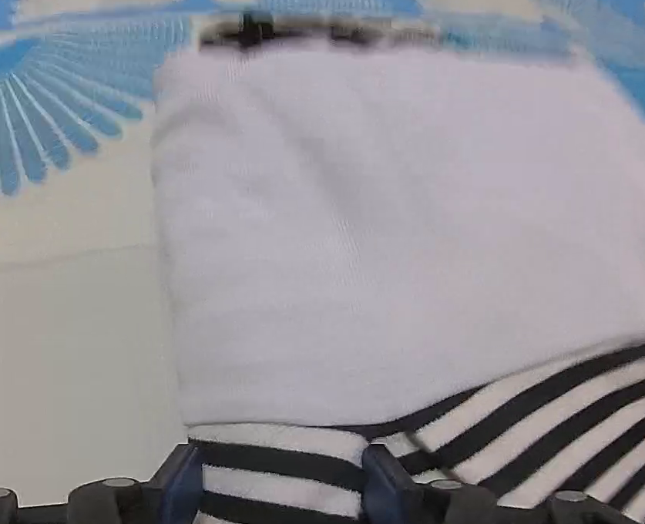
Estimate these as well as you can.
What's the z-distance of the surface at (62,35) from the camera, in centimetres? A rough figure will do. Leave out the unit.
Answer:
33
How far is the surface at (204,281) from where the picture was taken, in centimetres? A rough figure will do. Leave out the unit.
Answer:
18
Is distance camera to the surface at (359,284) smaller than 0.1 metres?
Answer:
No
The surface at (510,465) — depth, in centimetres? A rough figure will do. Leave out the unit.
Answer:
15
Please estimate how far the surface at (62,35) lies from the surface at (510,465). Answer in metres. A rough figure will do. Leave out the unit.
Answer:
0.36
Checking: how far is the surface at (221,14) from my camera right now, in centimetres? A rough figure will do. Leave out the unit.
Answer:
37
